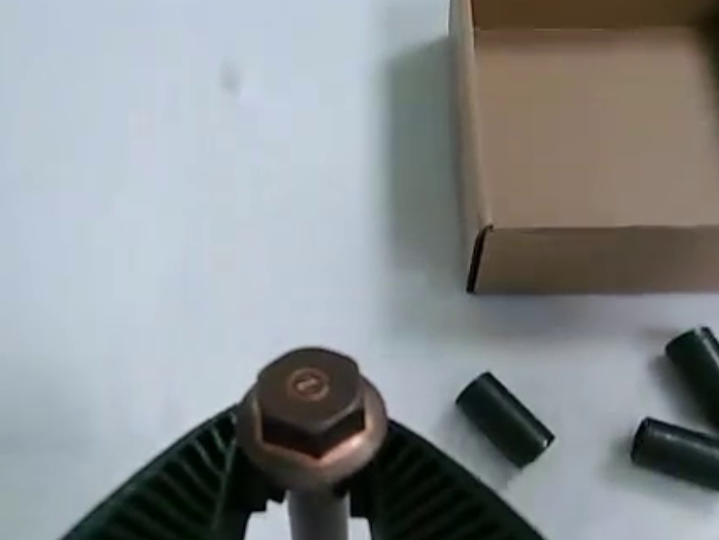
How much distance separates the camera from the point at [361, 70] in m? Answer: The point at [361, 70] sits about 0.378 m away.
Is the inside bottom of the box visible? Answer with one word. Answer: Yes
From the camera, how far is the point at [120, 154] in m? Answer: The camera is 0.357 m from the point at [120, 154].
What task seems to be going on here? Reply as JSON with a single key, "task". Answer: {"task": "picking up small dark cylinders, perhaps to put them in the box"}
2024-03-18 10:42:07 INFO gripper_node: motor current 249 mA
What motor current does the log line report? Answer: The log line reports a motor current of 249 mA.
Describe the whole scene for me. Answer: A view from a gripper looks down on a pale, nearly white surface, with a hex-headed bolt and dark ribbed fingers at the bottom edge. An empty brown cardboard box sits open at the upper right, partly cut off by the frame. Three dark cylinders lie on the surface below it.
